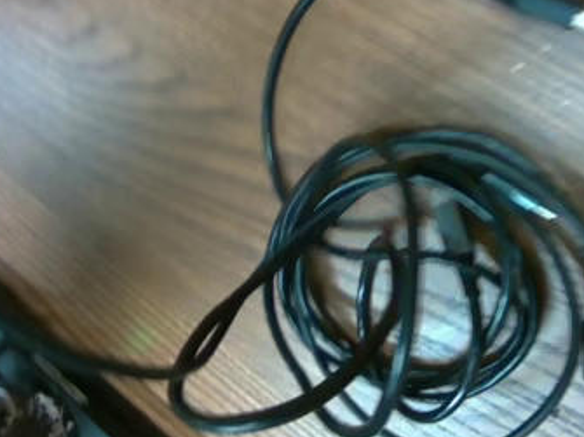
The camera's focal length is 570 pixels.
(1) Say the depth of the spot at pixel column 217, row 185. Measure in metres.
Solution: about 0.276 m
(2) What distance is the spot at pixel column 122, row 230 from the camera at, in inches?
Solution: about 12.6 in
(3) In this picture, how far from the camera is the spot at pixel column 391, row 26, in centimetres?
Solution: about 21.0 cm
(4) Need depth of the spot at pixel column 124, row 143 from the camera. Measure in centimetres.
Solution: about 30.3 cm
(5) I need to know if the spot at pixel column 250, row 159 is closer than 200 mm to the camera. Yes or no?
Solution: no
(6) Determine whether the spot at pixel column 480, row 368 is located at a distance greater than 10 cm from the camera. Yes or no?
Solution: yes
